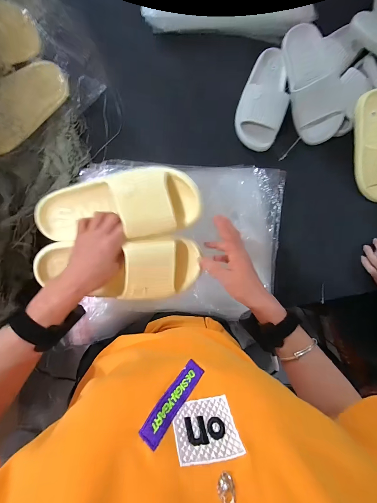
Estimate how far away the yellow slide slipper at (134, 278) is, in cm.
36.5
